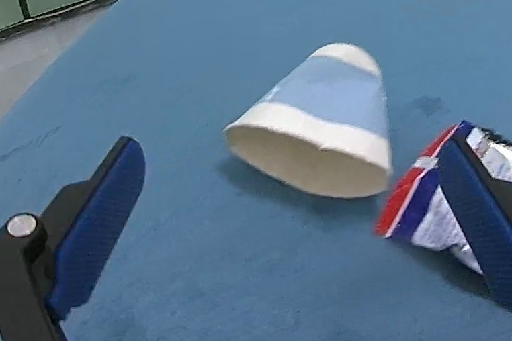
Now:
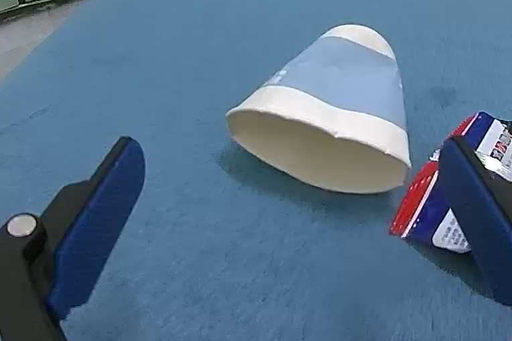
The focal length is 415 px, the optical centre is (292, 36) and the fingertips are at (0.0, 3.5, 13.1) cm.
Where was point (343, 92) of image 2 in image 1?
[329, 107]
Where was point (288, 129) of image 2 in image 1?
[279, 142]
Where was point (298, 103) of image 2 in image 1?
[288, 117]
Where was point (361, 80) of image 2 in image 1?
[346, 95]
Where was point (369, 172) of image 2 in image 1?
[354, 179]
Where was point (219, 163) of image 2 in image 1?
[217, 172]
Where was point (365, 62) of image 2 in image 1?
[351, 78]
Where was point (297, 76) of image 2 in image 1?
[288, 93]
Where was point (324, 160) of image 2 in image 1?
[313, 169]
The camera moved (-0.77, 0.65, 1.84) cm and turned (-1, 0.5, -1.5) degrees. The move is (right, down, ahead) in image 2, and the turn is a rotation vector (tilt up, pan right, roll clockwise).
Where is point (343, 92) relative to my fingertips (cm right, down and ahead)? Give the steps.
In image 1: (329, 107)
Lens distortion: small
Corrected for the turn = (329, 107) rotated by (1, -0.5, 1.5) degrees = (323, 100)
Disparity in x = 323 - 343 = -20 px
Pixels from centre = 323 - 292 = 31 px
Depth = (focal length * move right - pixels from centre * move ahead) / disparity = (415 * (-0.77) - 31 * 1.84) / (-20) = (-319.55 - 57.04) / (-20) = -376.59 / (-20) = 18.8 cm
Right of the camera = (x - centre x) * depth / focal length = (343 - 292) * 18.8 / 415 = 2.3 cm
Down from the camera = (y - centre y) * depth / focal length = (92 - 36) * 18.8 / 415 = 2.5 cm
Offset = (right, down, depth) - fingertips = (2.3, 2.5, 18.8) - (0.0, 3.5, 13.1) = (2.3, -1.0, 5.7) cm
Between the fingers? no
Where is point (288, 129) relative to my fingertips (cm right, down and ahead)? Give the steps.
In image 1: (279, 142)
Lens distortion: too large to triangulate
Depth: about 18.9 cm
Right of the camera: about -0.2 cm
Down from the camera: about 4.4 cm
Offset = (right, down, depth) - fingertips = (-0.2, 4.4, 18.9) - (0.0, 3.5, 13.1) = (-0.2, 0.9, 5.8) cm
Between the fingers? no
